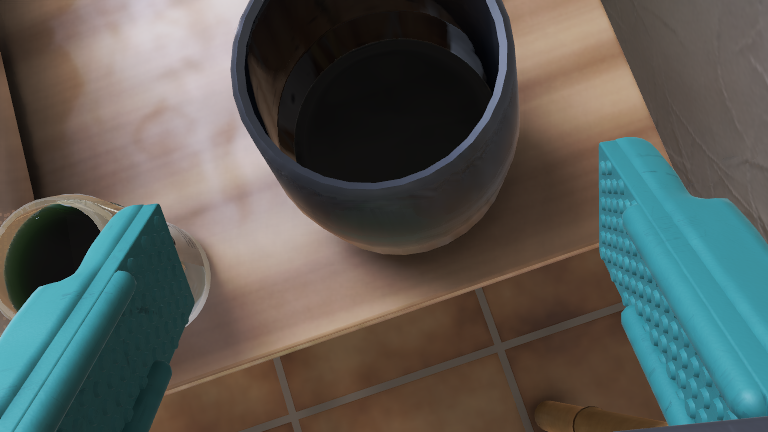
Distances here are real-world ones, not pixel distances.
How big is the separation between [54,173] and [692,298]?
28.5cm

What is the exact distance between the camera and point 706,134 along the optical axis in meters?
0.897

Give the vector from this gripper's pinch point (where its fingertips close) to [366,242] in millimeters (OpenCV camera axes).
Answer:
(-6, 6, 78)

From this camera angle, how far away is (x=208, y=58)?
306 millimetres

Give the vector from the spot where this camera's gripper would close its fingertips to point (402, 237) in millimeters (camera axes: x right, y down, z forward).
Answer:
(6, 4, 69)

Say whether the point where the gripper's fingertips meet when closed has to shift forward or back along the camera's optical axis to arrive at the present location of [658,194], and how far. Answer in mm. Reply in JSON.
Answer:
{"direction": "back", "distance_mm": 34}

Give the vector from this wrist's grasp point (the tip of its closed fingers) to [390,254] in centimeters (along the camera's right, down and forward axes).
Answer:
(0.3, 1.3, 12.9)

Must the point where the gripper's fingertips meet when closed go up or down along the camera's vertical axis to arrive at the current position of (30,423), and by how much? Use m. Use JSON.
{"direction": "down", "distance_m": 0.026}

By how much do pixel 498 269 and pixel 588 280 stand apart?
2.830 feet

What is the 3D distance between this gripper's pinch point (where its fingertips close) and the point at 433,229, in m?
0.070

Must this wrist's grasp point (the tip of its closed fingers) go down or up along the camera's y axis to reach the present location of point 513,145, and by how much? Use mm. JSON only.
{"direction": "up", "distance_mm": 26}

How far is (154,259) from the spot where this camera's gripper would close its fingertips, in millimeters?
49

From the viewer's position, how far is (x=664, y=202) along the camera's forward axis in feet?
0.381

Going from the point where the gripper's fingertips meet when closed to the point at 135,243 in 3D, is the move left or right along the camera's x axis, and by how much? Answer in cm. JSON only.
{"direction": "left", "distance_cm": 4.9}

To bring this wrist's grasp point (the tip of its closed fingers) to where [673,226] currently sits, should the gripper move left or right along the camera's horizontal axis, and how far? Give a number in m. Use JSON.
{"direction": "right", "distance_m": 0.047}

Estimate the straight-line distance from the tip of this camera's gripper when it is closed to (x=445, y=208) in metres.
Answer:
0.055

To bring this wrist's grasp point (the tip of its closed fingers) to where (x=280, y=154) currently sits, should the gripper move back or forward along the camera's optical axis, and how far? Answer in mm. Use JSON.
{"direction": "forward", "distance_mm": 30}

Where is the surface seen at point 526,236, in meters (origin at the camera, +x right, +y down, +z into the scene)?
(0.058, 0.008, 0.277)

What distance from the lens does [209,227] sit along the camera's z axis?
0.293 m

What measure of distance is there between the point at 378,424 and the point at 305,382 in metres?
0.136
